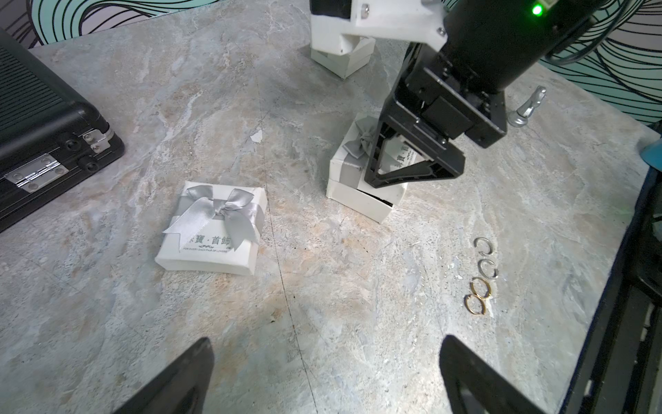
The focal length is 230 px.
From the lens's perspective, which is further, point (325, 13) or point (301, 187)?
point (301, 187)

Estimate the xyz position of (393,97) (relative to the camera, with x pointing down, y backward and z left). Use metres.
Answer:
(-0.067, -0.145, -0.042)

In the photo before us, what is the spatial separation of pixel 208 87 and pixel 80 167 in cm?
18.0

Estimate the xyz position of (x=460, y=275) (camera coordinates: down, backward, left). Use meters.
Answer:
(0.064, -0.245, -0.141)

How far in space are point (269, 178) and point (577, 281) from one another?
14.38 inches

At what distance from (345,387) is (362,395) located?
1.5cm

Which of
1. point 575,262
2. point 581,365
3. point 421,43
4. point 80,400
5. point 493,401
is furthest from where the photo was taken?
point 575,262

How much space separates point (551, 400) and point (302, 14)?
0.624 meters

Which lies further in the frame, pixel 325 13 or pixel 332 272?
pixel 332 272

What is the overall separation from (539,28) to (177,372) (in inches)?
7.95

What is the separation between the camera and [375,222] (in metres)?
0.263

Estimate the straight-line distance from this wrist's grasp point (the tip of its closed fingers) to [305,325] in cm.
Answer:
12.4

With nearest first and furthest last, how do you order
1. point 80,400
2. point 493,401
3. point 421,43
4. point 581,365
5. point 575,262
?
point 493,401, point 421,43, point 80,400, point 581,365, point 575,262

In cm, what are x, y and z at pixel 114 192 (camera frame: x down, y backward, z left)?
(-1.9, -24.6, 22.5)

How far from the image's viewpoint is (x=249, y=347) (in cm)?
19.7

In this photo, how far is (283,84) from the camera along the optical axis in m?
0.354

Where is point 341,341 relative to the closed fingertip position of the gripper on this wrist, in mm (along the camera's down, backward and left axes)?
(58, -111, -13)

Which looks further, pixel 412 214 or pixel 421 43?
pixel 412 214

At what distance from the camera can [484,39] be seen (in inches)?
4.91

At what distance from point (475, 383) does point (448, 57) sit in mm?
154

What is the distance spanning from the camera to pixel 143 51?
1.164ft

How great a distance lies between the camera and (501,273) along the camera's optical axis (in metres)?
0.252

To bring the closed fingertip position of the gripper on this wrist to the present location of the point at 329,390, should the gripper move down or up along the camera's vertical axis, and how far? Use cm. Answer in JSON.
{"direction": "down", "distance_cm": 8.6}

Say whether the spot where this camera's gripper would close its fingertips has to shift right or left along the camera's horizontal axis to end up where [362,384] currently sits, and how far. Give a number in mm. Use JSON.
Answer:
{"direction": "right", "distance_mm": 30}

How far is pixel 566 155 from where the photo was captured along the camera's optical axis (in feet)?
1.169

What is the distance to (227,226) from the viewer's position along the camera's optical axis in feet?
0.648

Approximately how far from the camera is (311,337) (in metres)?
0.205
